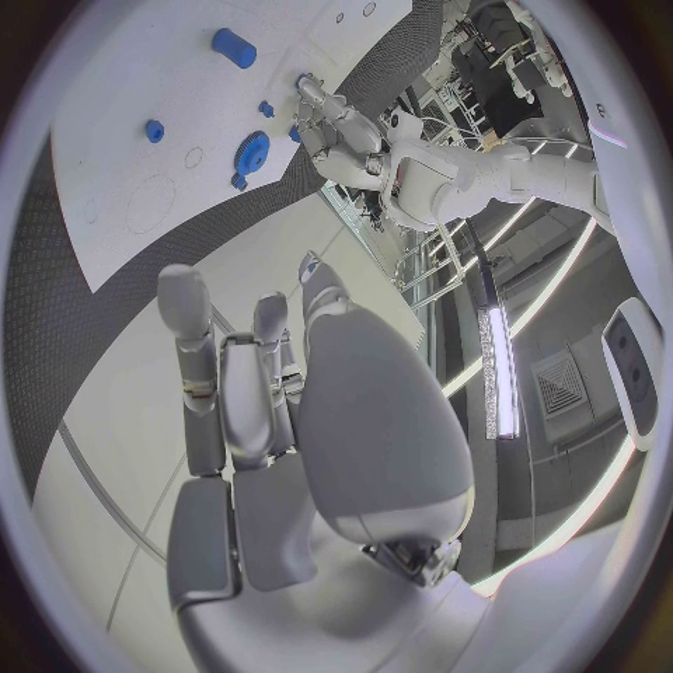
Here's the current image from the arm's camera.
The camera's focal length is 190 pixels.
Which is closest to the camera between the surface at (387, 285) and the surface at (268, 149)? the surface at (268, 149)
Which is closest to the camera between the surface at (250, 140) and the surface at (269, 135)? the surface at (250, 140)
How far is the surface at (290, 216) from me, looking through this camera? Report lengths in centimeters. about 101.9 cm
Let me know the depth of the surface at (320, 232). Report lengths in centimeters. about 112.1 cm
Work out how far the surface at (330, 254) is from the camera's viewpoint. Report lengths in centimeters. about 113.1 cm
